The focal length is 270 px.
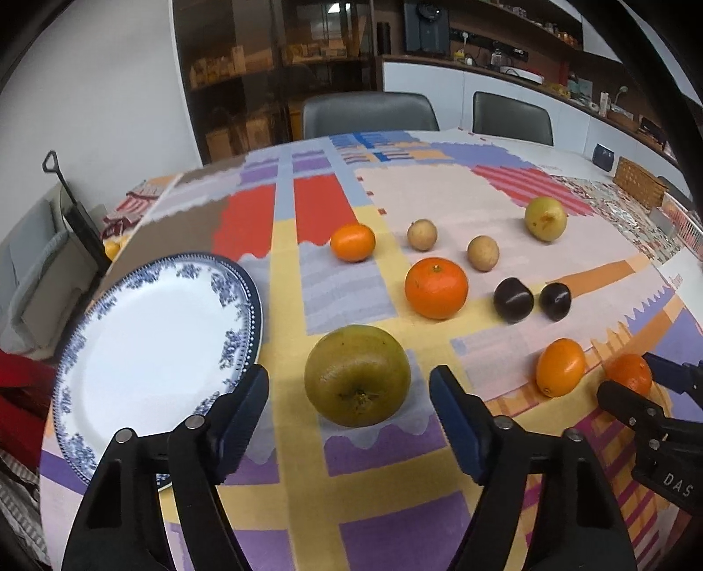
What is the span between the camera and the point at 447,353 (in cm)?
15.3

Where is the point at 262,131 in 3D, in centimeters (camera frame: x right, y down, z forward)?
(-40.1, -78.5, 104.6)

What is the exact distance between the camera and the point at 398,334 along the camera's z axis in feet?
0.542

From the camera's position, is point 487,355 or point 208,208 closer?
point 487,355

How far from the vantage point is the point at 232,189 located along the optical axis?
35.9 centimetres

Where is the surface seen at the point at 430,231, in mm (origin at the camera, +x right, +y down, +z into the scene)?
(67, -55, 208)

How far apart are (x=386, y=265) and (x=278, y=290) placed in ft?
0.282

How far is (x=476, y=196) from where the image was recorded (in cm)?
29.5

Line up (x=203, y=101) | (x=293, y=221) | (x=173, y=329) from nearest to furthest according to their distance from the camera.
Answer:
(x=173, y=329) < (x=293, y=221) < (x=203, y=101)

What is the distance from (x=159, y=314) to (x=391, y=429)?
7.66 inches

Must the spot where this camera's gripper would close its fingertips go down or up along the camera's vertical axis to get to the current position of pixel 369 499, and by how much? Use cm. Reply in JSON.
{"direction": "down", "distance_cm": 5.9}

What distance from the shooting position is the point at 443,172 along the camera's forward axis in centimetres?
35.3

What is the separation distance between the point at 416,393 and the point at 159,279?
9.33 inches

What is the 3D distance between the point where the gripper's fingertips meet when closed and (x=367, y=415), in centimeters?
2.8

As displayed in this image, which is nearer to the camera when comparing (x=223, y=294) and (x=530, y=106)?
(x=223, y=294)

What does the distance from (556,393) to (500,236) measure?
0.171 m

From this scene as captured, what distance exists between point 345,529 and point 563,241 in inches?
12.87

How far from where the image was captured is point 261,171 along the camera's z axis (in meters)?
0.403

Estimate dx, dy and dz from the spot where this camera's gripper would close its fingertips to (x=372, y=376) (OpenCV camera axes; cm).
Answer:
(1.0, -0.4, -2.6)

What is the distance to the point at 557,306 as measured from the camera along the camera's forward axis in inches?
5.94

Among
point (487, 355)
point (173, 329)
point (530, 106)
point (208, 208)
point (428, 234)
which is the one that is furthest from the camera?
point (530, 106)

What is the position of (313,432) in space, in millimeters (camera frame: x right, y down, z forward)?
(-18, 69, 126)

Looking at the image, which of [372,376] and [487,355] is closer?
[372,376]

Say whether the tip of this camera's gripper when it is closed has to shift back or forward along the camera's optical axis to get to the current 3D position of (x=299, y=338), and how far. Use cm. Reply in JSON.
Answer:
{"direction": "forward", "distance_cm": 3.7}

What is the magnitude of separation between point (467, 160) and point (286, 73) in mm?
1010

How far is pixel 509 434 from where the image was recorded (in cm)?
6.4

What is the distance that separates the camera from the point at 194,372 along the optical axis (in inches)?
5.75
